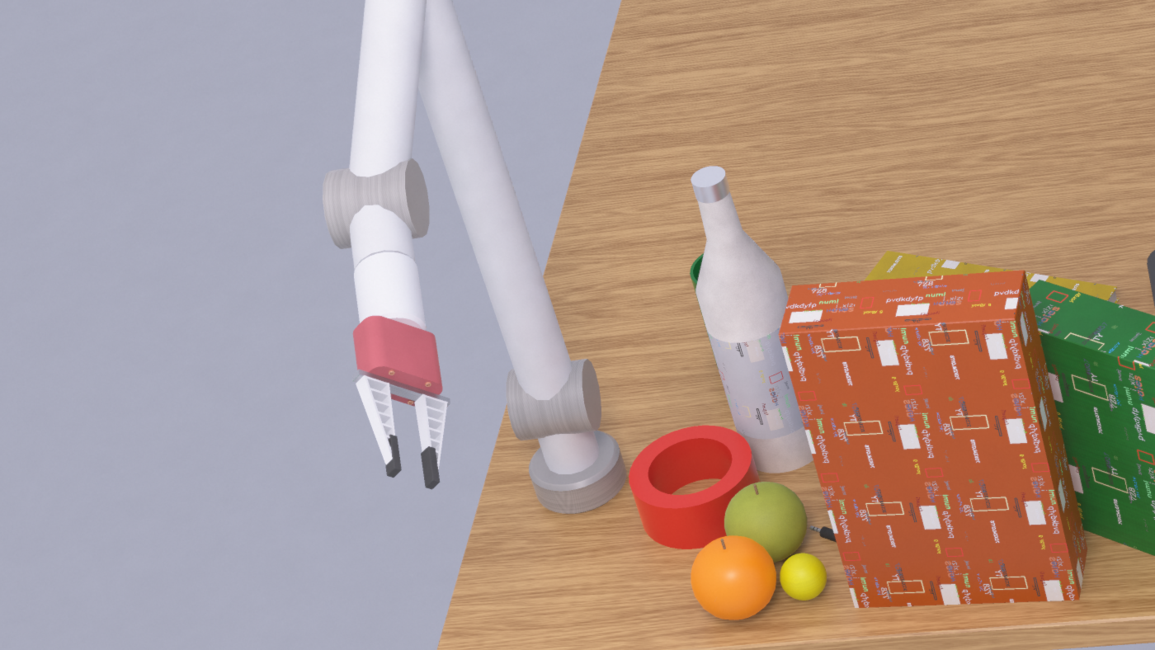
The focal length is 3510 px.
Depth reading at the box @ (935, 439)?
A. 1.35 m
B. 2.81 m
B
What's the range from the camera to the bottle @ (747, 330)?
A. 1.88 m
B. 3.03 m
B
Camera-to-ball @ (803, 576) range?
A. 2.95 m
B. 6.23 m
A
Find the distance between the surface at (765, 369) and the camera.
A. 1.82 m
B. 3.05 m
B
How far does the camera sit from the surface at (714, 376)?
A. 1.84 m
B. 5.77 m
C. 3.26 m
C
